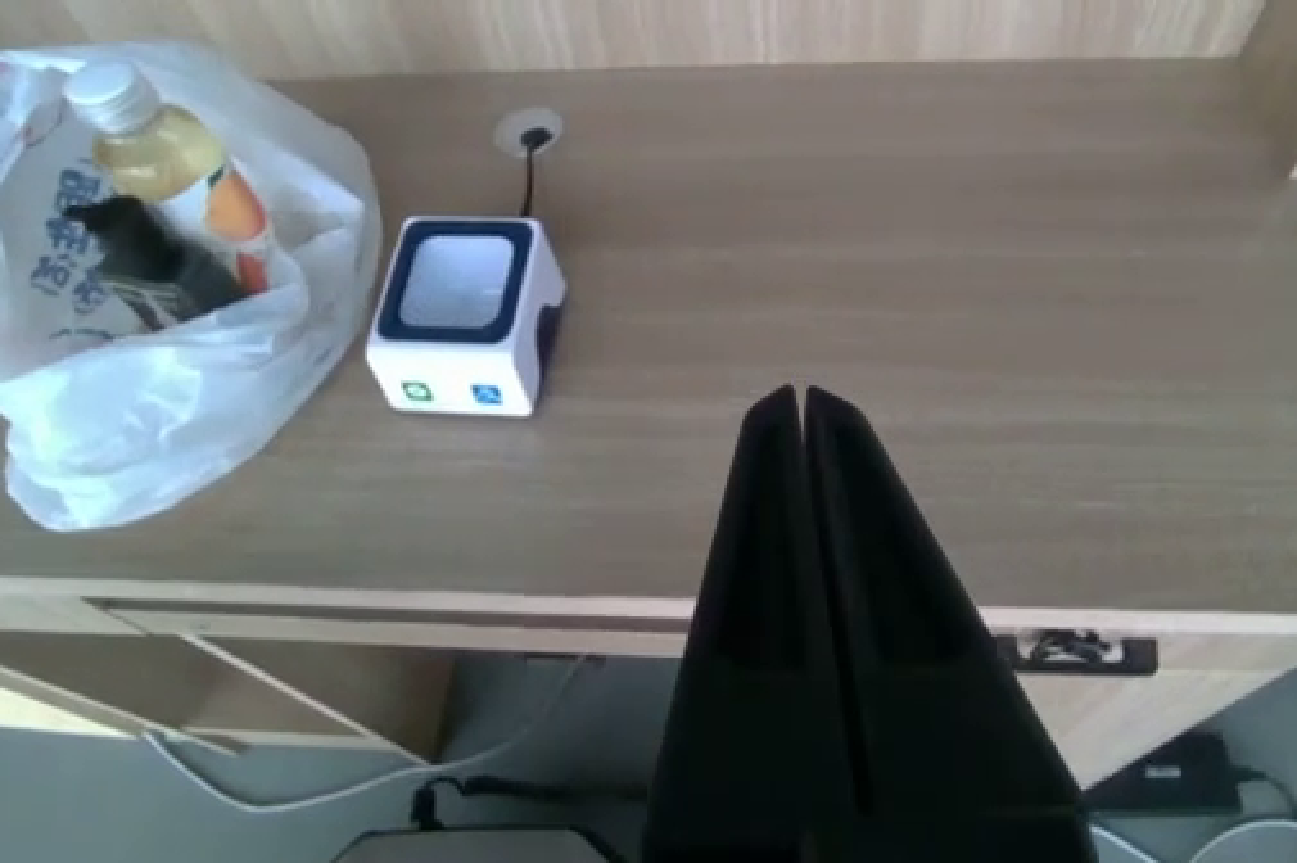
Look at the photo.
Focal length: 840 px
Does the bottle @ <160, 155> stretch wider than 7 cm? No
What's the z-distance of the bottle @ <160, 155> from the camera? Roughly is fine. 47 cm
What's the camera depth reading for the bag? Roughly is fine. 46 cm
